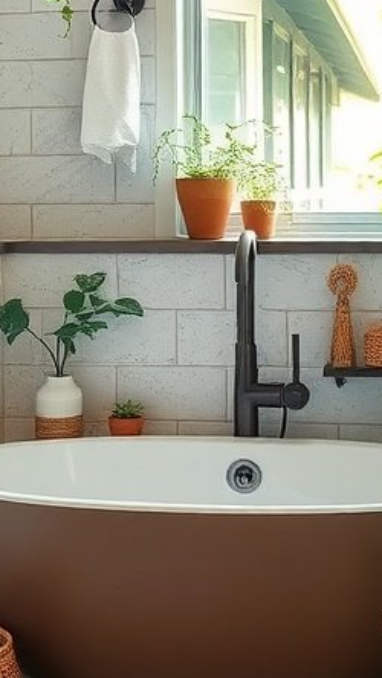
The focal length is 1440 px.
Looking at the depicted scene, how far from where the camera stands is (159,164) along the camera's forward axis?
4.27 metres

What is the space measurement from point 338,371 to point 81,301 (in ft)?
2.52

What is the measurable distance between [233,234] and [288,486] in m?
0.80

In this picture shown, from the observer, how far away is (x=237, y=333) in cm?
390

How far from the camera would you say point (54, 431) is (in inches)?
163

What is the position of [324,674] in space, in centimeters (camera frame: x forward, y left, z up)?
(316, -29, -72)

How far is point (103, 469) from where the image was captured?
4.01 metres

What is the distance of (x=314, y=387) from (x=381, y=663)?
1.10 m

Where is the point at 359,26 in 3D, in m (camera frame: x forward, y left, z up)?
(4.25, -0.50, 0.93)

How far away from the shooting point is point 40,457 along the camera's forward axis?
3.92 meters

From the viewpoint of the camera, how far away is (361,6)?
424 centimetres

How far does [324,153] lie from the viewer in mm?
4296

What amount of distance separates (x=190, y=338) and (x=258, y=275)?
0.28 m

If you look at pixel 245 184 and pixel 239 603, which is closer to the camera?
pixel 239 603

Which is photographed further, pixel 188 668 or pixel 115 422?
pixel 115 422

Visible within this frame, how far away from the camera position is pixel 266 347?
4.13 m

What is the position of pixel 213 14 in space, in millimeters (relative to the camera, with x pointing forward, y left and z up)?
(4323, -67, 982)

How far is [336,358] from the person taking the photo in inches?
158

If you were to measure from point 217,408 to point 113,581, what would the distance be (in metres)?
1.11

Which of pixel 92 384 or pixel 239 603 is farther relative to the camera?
pixel 92 384

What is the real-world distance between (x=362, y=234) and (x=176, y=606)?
153 centimetres
